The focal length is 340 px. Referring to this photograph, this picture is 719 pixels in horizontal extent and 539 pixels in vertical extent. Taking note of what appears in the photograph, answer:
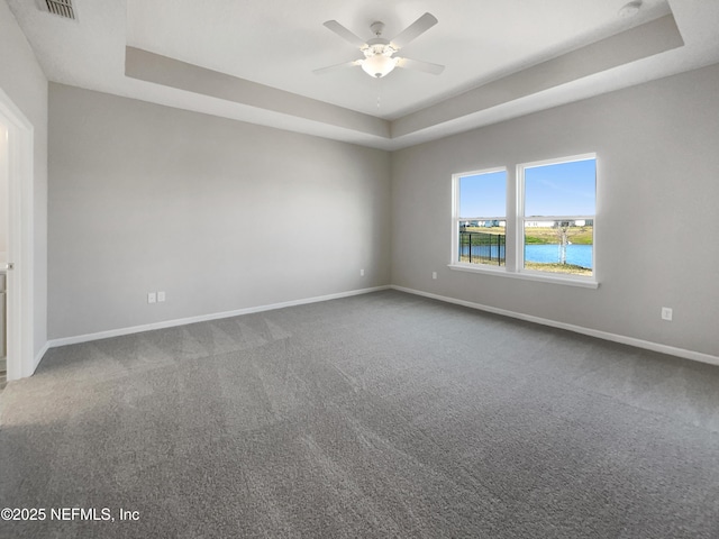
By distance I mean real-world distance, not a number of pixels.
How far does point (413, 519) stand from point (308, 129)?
478 centimetres

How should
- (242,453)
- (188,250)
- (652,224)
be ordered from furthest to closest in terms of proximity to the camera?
(188,250) > (652,224) > (242,453)

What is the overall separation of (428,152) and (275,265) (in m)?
3.10

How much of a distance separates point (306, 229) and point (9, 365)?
3.55m

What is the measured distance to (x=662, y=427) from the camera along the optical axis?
2104mm

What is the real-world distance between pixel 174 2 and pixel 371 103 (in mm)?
2620

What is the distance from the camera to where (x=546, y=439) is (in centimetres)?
198

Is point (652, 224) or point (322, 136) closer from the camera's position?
point (652, 224)

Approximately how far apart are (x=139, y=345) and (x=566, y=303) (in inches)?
189

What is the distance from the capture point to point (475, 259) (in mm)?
5234

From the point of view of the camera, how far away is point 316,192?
17.6 ft

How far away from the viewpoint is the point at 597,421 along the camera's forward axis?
2.17m

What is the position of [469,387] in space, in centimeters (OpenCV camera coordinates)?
(85, 91, 261)

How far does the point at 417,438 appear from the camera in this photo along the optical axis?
1.98m

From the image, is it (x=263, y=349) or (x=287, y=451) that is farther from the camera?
(x=263, y=349)

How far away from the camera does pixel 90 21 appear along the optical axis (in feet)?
7.89

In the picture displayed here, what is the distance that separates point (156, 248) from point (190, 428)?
2.67m

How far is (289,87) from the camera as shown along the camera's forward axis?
4.09m

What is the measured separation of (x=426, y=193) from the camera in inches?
225

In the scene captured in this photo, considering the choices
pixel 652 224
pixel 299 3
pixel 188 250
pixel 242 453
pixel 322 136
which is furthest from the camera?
pixel 322 136

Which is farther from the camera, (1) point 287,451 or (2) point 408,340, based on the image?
(2) point 408,340

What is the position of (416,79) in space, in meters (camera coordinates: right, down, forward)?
(0.65, -2.19, 3.88)

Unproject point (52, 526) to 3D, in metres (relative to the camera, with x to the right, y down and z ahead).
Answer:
(-1.25, 1.05, 1.38)
